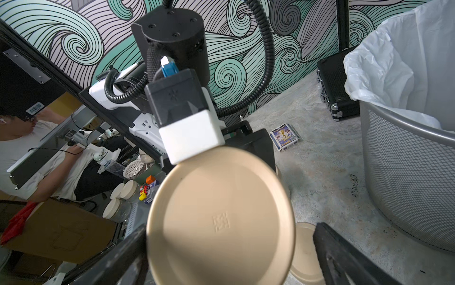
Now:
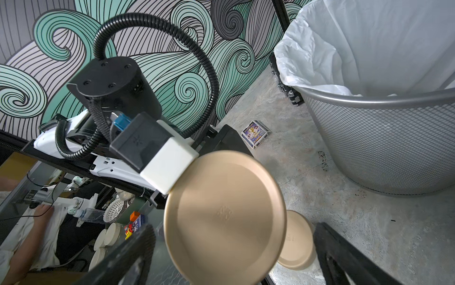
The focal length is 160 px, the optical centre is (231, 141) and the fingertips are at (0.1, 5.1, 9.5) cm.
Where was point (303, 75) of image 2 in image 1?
[373, 92]
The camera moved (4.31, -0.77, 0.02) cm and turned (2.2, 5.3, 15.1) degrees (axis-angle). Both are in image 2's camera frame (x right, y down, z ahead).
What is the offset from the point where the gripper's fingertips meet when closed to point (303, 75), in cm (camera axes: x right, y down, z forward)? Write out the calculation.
In image 1: (373, 92)
Lens distortion: small
Without the rotation = (373, 92) rotated by (-2.2, -5.3, -15.1) degrees = (332, 71)
Parallax in x = 332 - 303 = 29 px
Pixels from centre = 332 - 231 = 101 px
Depth = (focal length · move right - pixels from centre · move ahead) / parallax = (160 · 4.31 - 101 · 0.02) / 29 = (689.6 - 2.02) / 29 = 687.58 / 29 = 23.7 cm
Right of the camera ≈ 10.6 cm
Down from the camera ≈ -9.1 cm
From the fingertips = (right, down, depth) - fingertips = (10.6, -9.1, 23.7) - (0.1, 5.1, 9.5) = (10.5, -14.2, 14.2) cm
Would the fingertips close on that exact spot? no
